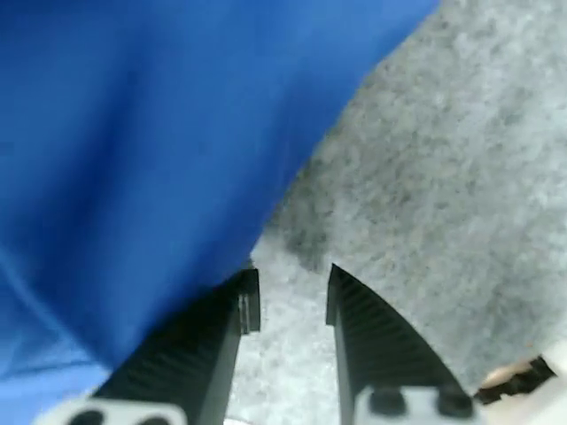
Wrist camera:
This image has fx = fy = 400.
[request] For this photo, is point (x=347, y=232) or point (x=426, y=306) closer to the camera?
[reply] point (x=347, y=232)
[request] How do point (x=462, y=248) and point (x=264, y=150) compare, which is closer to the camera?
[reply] point (x=264, y=150)
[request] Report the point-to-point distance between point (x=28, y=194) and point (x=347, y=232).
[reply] 0.085 m
